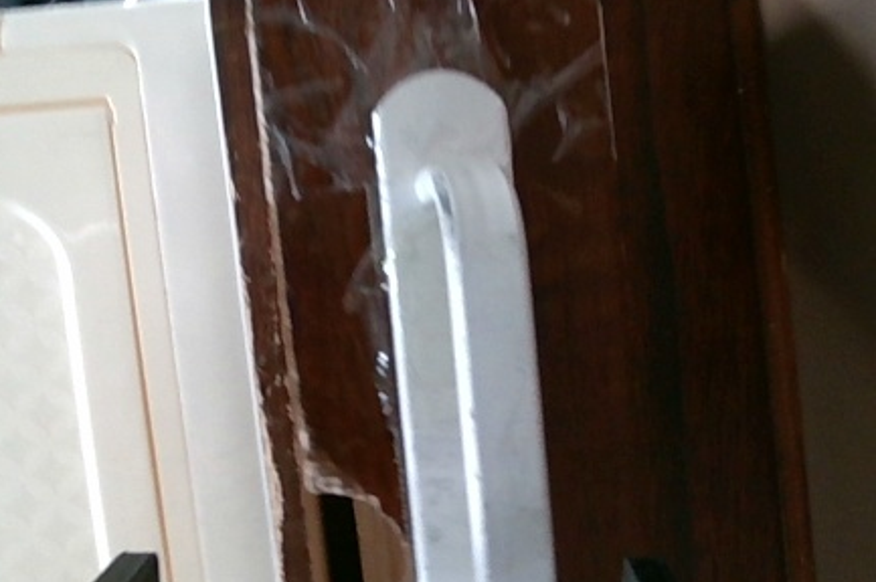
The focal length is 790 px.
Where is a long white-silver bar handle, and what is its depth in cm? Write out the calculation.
Pixel: (468, 427)
Opposite edges: (401, 420), (540, 407)
Size in pixels = sqrt((540 - 401)^2 + (420 - 407)^2) = 140 px
Actual size ≈ 2.5 cm
Distance from the camera = focal length * actual size / size in pixels = 790 * 2.5 / 140 = 14.1 cm
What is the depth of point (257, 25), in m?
0.16
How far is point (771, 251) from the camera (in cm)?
31.0
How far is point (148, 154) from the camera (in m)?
0.28
